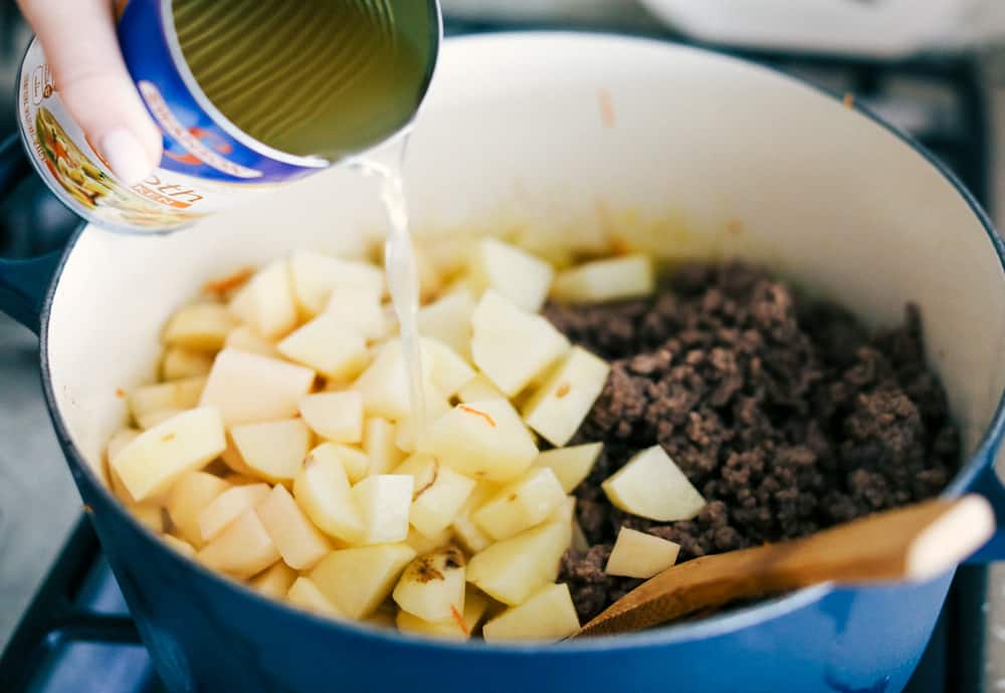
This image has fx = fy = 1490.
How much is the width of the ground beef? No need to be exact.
Approx. 4 inches.

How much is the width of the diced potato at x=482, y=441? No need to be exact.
Approx. 1 inch.

